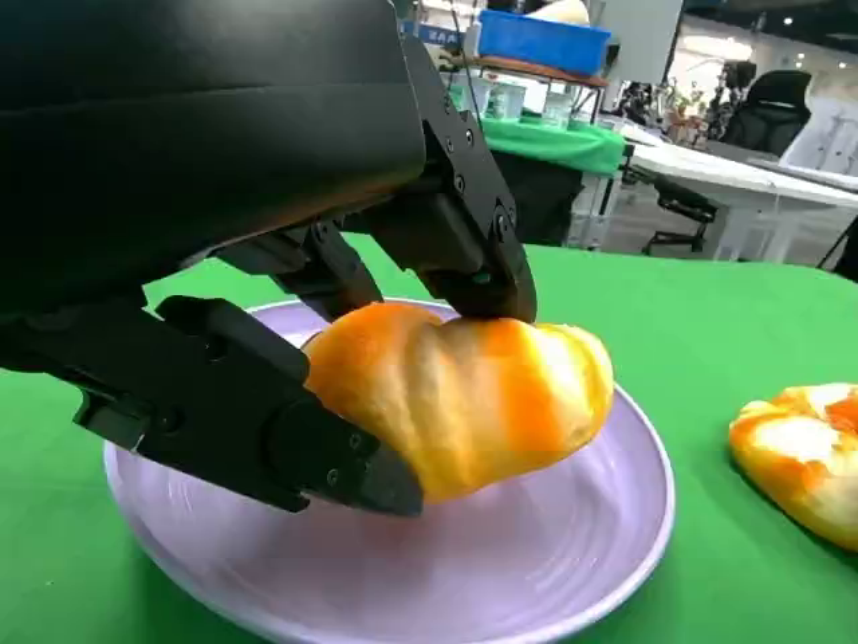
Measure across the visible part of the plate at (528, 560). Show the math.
True size: about 14.8 cm
Edge pixels: (155, 561), (673, 504)
Size in pixels = sqrt((673 - 155)^2 + (561 - 504)^2) = 521 px
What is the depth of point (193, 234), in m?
0.062
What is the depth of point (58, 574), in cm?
14.3
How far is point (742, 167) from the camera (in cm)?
118.3
